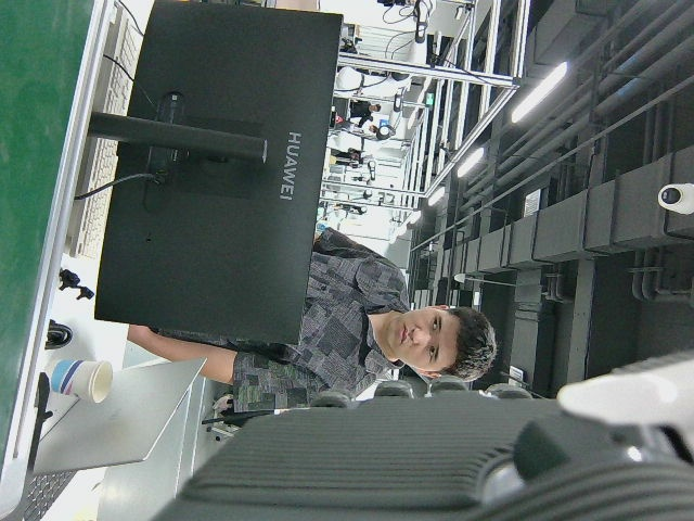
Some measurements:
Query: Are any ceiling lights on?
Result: Yes, several are on.
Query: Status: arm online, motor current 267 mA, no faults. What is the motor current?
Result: 267 mA
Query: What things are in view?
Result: A monitor, a keyboard, a laptop, a paper cup, a person and ceiling lights are in view.
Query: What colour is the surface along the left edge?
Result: It is green.
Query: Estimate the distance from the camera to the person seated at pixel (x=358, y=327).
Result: 1.188 m.
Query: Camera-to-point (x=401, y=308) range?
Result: 1.239 m.
